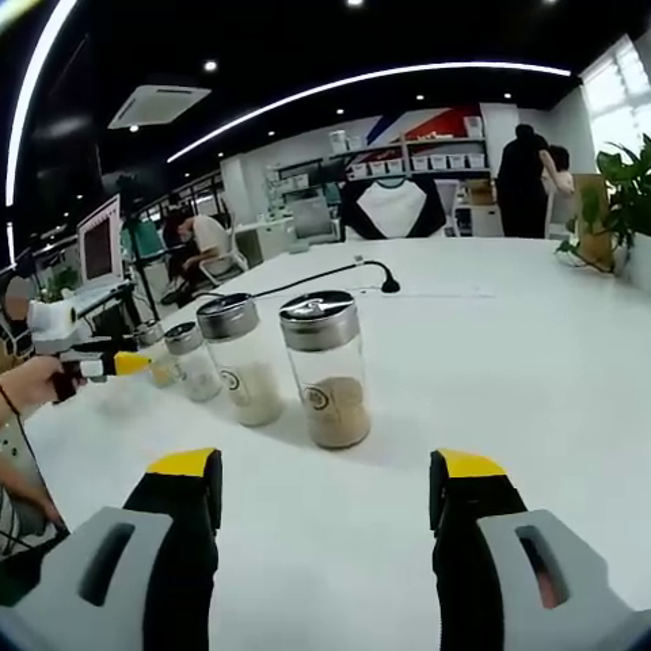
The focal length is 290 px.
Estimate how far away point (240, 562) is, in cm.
13.6
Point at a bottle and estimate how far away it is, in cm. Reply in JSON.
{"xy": [320, 326], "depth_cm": 17.5}
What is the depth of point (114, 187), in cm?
136.2
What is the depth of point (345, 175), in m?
3.588
